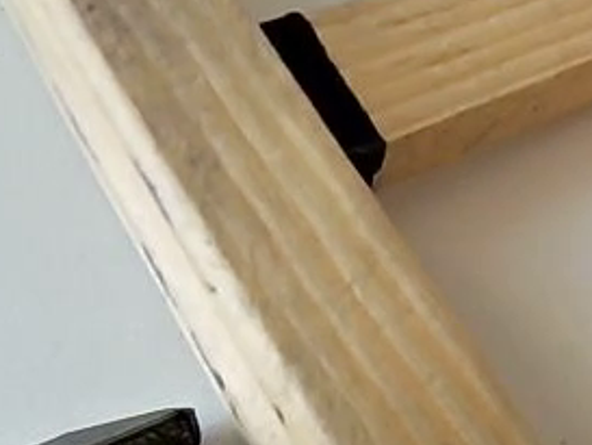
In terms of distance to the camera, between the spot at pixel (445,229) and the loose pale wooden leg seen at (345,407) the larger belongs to the spot at pixel (445,229).
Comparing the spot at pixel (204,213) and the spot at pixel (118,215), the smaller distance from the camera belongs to the spot at pixel (204,213).
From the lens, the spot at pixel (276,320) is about 8 cm away.
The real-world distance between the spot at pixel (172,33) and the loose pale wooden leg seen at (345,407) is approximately 6 cm.
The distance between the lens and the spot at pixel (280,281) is 9 cm.
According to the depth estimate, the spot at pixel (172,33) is 11 cm from the camera.
